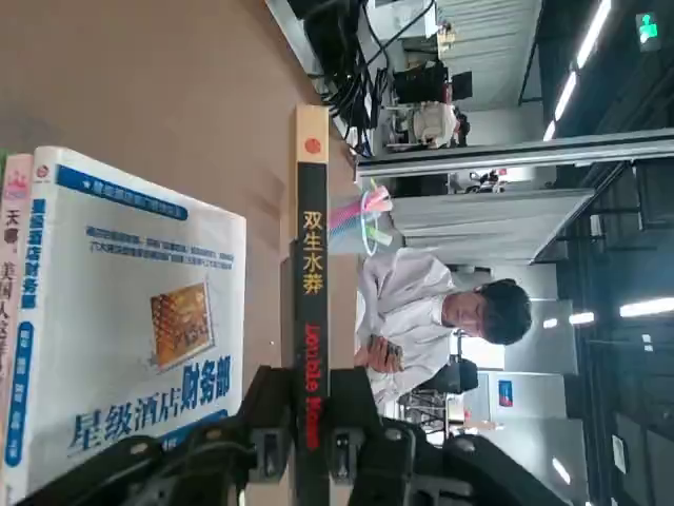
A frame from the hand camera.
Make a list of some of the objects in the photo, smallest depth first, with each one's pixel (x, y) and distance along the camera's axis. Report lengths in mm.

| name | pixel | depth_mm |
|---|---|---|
| pink book | [16, 188] | 187 |
| white book | [131, 317] | 221 |
| green exit sign | [647, 24] | 3189 |
| white chair | [433, 124] | 4961 |
| grey curtain | [506, 228] | 5192 |

